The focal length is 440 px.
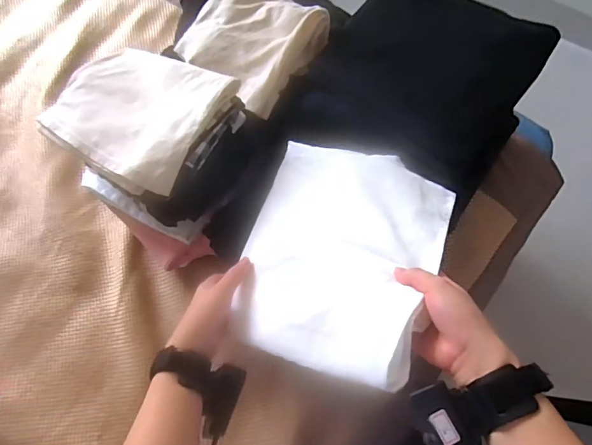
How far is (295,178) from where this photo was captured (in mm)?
545

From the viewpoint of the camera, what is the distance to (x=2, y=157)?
0.892m

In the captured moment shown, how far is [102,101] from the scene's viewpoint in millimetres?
607

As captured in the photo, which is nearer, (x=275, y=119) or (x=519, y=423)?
(x=519, y=423)

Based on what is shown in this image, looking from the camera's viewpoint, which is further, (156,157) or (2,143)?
(2,143)

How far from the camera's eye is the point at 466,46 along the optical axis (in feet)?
2.046

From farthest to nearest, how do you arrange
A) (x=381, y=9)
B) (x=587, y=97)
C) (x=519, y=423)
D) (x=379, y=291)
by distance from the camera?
(x=587, y=97) → (x=381, y=9) → (x=379, y=291) → (x=519, y=423)

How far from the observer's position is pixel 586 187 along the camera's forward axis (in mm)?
1827

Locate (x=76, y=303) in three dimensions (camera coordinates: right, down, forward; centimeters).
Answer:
(-39.0, 14.4, 78.2)

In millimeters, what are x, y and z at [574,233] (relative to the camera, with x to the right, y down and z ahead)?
(1210, 48, 1916)

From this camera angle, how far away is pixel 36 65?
944mm

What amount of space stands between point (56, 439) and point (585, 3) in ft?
6.606

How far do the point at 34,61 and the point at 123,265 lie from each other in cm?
52.6

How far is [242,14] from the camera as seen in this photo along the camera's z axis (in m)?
0.644

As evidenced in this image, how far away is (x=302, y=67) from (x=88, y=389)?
62.9cm

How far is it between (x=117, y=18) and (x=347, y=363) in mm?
937

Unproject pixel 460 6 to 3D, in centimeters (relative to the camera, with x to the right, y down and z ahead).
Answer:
(22.7, -29.7, 60.8)

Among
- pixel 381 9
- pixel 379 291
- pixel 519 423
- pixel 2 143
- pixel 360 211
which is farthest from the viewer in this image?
pixel 2 143

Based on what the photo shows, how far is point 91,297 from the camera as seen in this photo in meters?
0.782

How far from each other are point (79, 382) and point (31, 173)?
420 mm

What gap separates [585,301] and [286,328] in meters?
2.013

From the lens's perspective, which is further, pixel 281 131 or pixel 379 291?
pixel 281 131

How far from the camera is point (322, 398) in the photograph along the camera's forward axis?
70.3 cm
